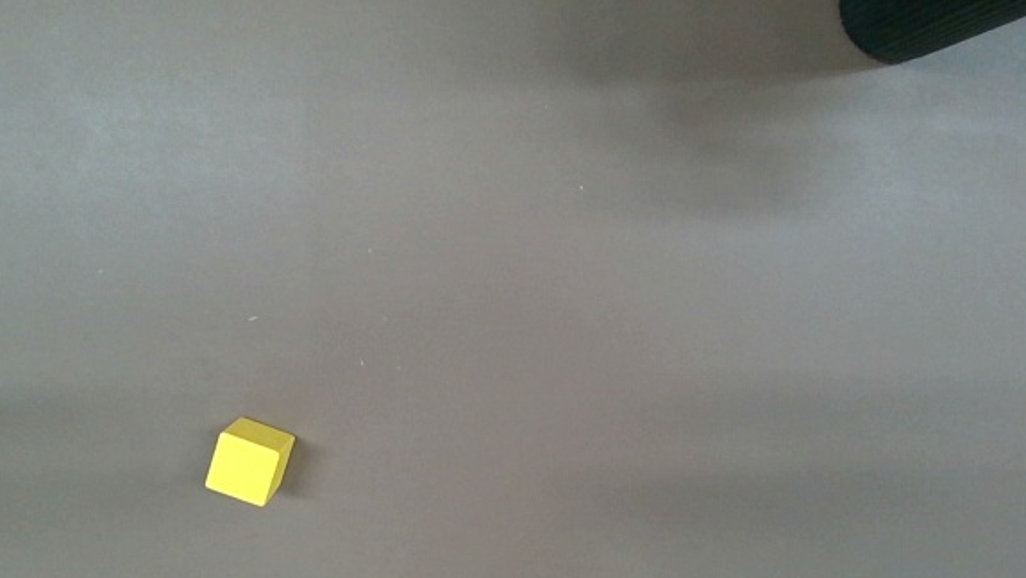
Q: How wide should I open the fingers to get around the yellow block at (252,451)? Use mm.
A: About 55 mm across.
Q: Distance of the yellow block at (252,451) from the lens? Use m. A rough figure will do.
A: Somewhere near 0.54 m.
